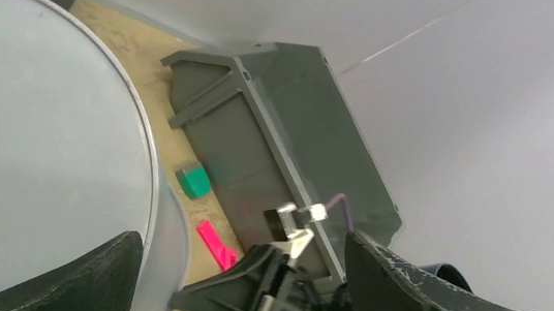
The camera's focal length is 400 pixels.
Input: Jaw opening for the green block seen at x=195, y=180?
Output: Approx. 45 mm
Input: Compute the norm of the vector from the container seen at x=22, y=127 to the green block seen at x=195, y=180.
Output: Approx. 415 mm
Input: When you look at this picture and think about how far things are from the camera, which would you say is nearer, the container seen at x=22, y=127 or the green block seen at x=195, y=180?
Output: The container
